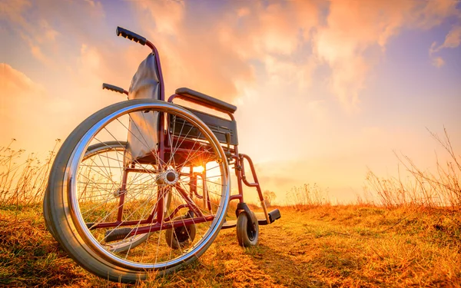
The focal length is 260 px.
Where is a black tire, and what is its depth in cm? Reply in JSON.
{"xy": [70, 212], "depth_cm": 71.8}
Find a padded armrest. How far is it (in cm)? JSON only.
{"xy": [206, 100], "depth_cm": 120.6}
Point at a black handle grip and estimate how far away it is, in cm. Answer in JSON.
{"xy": [131, 35], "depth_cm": 103.8}
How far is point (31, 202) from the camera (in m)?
1.74
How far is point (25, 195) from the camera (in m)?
1.74
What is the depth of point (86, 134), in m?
0.79
